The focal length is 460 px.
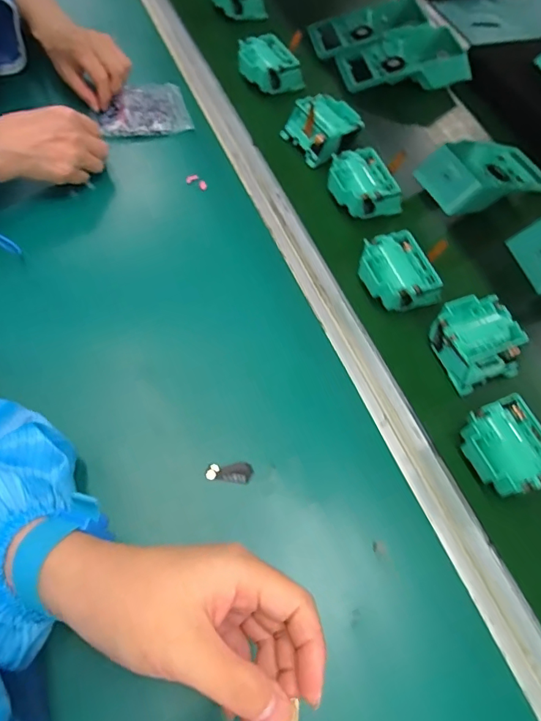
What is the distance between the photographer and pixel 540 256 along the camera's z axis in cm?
49.9

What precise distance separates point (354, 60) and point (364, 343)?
0.507 metres

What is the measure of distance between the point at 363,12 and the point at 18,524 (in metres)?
0.877

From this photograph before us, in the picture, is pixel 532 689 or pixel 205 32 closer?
pixel 532 689

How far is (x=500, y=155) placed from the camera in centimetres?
60.2

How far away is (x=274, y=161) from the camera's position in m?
0.624

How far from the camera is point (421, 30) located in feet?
2.307

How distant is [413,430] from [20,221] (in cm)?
45.4

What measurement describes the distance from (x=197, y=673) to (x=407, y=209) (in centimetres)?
53.1

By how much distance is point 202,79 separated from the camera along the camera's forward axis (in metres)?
0.657

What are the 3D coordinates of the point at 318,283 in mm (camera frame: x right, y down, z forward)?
(52, -84, 502)

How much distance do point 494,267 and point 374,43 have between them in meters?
0.416

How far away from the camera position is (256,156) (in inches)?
23.04

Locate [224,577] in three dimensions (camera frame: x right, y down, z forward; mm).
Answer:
(-23, 109, 231)

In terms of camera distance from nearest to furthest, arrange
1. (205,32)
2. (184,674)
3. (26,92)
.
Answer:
(184,674), (26,92), (205,32)

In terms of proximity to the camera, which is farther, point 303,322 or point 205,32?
point 205,32

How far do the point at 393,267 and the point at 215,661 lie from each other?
384 mm

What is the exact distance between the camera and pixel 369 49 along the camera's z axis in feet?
2.354

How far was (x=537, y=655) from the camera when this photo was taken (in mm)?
341

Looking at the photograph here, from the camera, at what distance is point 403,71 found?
26.94 inches

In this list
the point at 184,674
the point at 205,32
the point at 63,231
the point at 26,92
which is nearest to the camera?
the point at 184,674

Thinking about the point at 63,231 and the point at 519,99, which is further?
the point at 519,99

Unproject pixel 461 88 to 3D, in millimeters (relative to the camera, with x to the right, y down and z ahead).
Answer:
(296, -420, 711)
